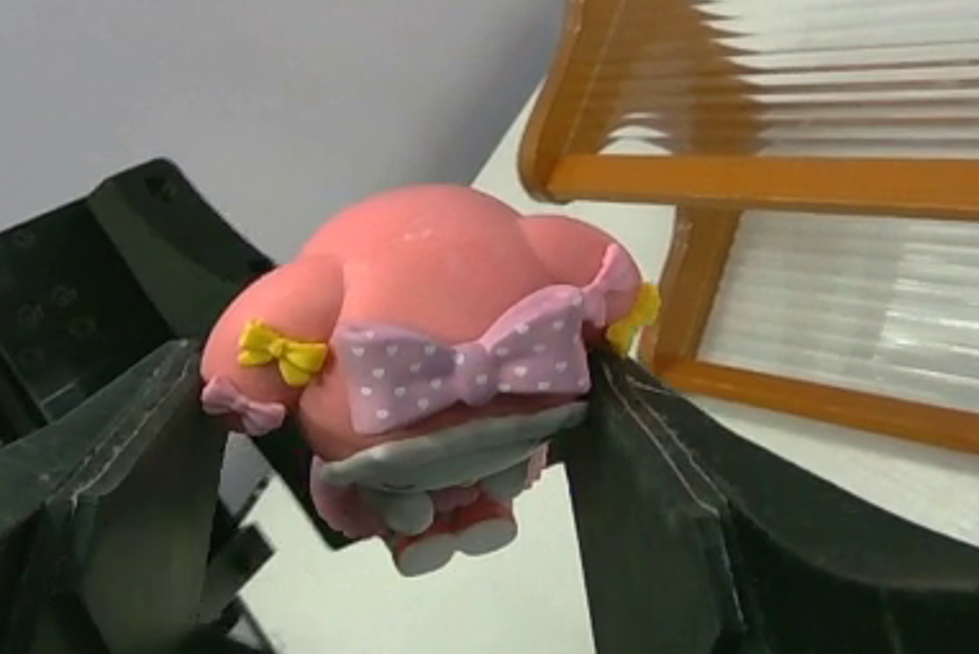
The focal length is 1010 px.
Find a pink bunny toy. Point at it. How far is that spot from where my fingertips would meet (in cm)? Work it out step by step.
Where the fingertips would meet: at (379, 326), depth ≈ 14.9 cm
Pink bunny toy: at (424, 332), depth ≈ 11.6 cm
Forward = object depth − fingertip depth = 11.6 − 14.9 = -3.3 cm
Right of the fingertips ≈ 0.6 cm
Down from the fingertips ≈ -0.3 cm
Distance = √(forward² + right² + down²) = √((-3.3)² + 0.6² + (-0.3)²) = 3.4 cm
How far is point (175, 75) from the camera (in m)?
0.636
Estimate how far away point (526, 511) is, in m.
0.567
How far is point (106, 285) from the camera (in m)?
0.221
